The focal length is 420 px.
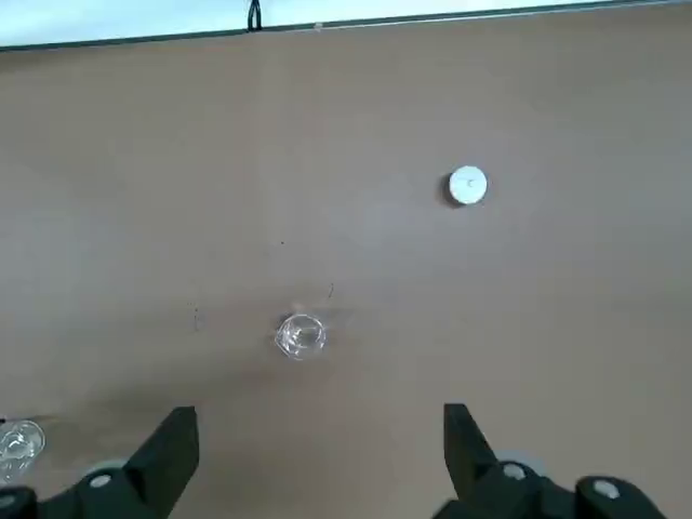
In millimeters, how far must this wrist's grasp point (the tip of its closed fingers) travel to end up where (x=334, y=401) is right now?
475

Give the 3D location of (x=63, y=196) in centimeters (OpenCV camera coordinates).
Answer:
(-40.6, -9.3, 59.4)

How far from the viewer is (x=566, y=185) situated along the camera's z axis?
0.606 m

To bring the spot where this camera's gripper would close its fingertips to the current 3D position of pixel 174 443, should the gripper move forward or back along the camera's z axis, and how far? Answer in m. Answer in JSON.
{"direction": "back", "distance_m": 0.035}

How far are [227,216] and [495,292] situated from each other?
0.402 meters

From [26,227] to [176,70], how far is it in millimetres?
311

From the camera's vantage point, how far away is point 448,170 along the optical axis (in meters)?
0.604

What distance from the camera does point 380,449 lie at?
608 mm

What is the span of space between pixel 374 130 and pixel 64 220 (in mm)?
463

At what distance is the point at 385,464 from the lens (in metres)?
0.609

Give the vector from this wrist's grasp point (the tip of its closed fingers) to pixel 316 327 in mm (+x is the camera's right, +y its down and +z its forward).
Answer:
(-36, 39, 439)

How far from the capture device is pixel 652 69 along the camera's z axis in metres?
0.605

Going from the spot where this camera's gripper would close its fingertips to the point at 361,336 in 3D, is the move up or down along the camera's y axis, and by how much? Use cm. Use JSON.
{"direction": "down", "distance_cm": 5.4}

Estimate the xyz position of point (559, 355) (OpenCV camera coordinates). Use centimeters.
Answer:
(31.1, 13.8, 61.0)

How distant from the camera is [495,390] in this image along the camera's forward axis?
0.610 m

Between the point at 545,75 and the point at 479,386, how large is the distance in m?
0.463

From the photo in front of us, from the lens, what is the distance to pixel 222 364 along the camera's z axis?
603 millimetres

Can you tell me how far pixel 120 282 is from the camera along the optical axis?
598 millimetres

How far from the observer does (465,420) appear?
0.124 meters

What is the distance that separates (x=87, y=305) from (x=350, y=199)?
16.09 inches

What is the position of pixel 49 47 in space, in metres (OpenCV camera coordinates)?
(-0.426, -0.306, 0.594)
